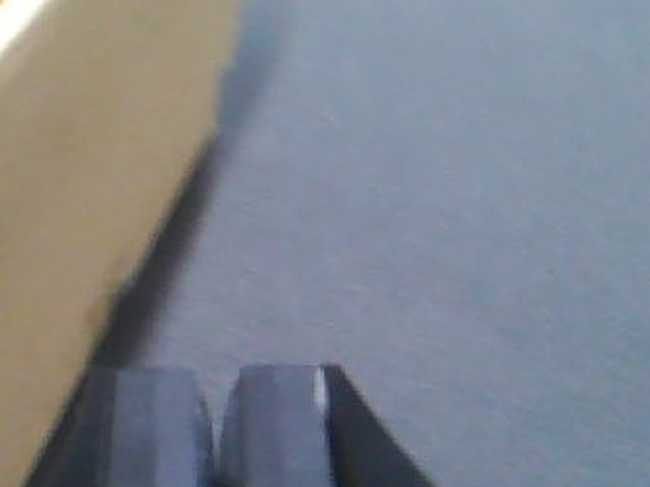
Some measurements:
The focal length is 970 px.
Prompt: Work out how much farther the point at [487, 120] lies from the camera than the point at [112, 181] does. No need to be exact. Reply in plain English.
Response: 21cm, approximately.

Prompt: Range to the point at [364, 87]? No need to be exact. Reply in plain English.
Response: Around 55cm.

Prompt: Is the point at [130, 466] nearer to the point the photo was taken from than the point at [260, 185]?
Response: Yes.

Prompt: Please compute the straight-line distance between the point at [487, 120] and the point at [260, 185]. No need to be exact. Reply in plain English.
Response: It comes to 14cm.

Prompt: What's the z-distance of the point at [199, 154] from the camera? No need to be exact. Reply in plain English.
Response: Depth: 48cm.

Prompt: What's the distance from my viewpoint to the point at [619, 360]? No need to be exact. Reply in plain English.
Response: It's roughly 43cm from the lens.

